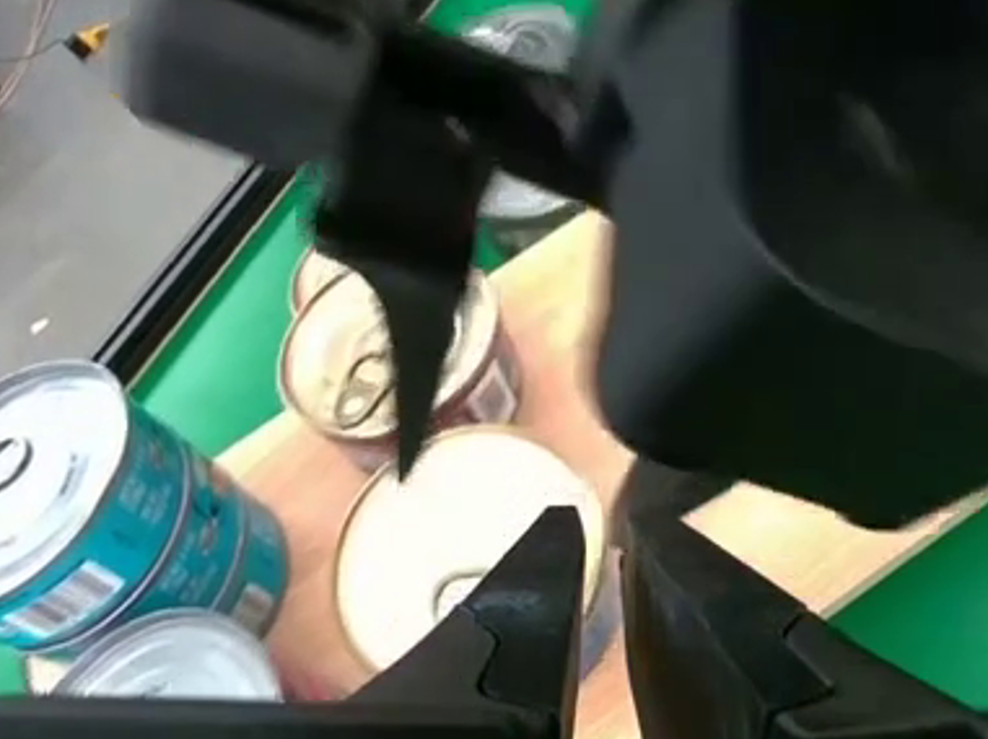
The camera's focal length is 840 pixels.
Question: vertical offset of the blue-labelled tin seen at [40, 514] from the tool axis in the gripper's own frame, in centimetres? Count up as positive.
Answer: -5.4

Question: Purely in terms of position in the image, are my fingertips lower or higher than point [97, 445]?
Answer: lower

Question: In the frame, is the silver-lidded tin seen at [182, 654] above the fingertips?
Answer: no

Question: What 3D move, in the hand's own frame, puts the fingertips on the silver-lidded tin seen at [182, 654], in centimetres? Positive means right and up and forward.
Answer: (-10.2, -8.9, 9.8)

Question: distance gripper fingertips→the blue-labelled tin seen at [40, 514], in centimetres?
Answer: 19.1

